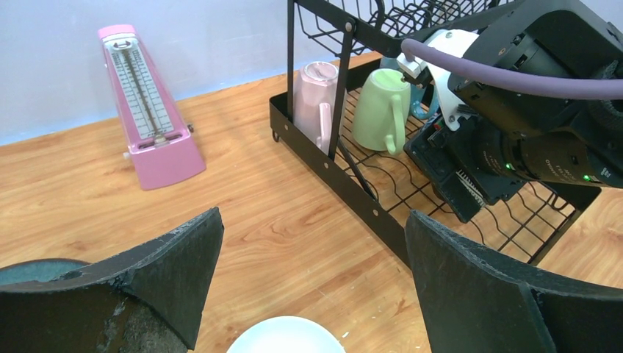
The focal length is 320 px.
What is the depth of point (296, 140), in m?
0.48
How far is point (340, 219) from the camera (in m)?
0.44
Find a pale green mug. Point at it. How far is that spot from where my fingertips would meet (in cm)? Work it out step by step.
Where the fingertips would meet: pixel (314, 216), depth ≈ 14.9 cm
Pale green mug: pixel (383, 104), depth ≈ 44.7 cm
Forward = object depth - fingertip depth = 44.7 - 14.9 = 29.8 cm
Right of the fingertips ≈ 9.5 cm
Down from the fingertips ≈ -12.2 cm
Total distance = sqrt(forward^2 + right^2 + down^2) = sqrt(29.8^2 + 9.5^2 + (-12.2)^2) = 33.6 cm
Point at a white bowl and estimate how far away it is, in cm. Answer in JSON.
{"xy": [284, 334], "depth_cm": 29.8}
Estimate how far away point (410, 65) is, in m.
0.27
